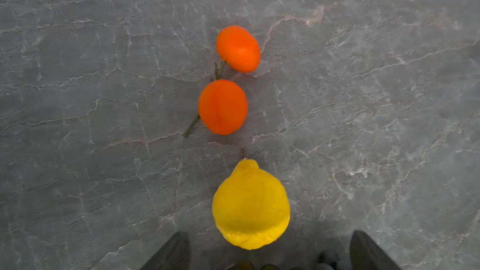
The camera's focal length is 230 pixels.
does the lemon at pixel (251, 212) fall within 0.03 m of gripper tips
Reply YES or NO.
NO
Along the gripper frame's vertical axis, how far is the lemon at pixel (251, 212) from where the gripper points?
down by 0.033 m
